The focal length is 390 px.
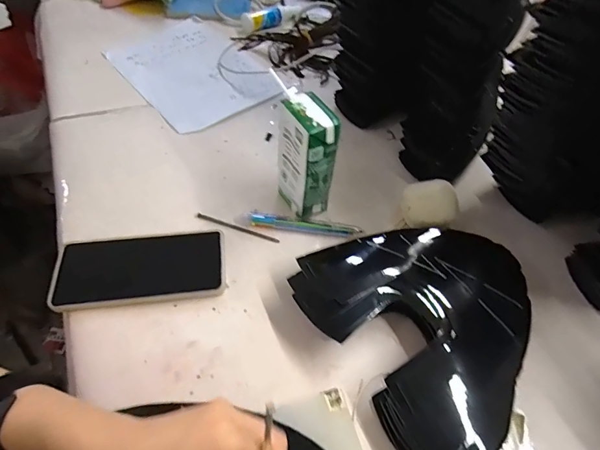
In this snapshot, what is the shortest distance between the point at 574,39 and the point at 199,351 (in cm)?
41.6

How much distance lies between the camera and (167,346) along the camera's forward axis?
358 mm

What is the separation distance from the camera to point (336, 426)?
1.012 feet

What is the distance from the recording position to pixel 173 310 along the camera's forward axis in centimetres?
38.1

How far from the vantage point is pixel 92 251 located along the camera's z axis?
15.79 inches

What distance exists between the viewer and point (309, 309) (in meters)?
0.354

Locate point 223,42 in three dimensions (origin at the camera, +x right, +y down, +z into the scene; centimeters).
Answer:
(-12.8, -30.5, 66.0)

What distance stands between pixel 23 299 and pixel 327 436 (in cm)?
99.6

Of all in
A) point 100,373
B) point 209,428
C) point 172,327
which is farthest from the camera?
point 172,327

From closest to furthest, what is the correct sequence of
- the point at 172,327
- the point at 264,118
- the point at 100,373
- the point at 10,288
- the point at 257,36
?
the point at 100,373
the point at 172,327
the point at 264,118
the point at 257,36
the point at 10,288

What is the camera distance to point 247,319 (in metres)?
0.382

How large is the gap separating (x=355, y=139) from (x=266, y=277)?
25.0 centimetres

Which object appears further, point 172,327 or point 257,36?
point 257,36

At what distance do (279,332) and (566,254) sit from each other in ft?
1.088

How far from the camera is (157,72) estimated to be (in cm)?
62.3

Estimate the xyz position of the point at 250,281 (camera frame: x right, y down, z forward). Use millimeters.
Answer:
(-50, 58, 404)

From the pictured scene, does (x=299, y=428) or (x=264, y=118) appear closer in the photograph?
(x=299, y=428)

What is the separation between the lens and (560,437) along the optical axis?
0.345 meters

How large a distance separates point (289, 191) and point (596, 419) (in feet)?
1.176

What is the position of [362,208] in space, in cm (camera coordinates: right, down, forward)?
(7.9, -2.1, 49.3)

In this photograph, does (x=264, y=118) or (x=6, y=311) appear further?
(x=6, y=311)

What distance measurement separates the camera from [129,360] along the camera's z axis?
0.347 meters

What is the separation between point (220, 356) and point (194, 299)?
2.48 inches
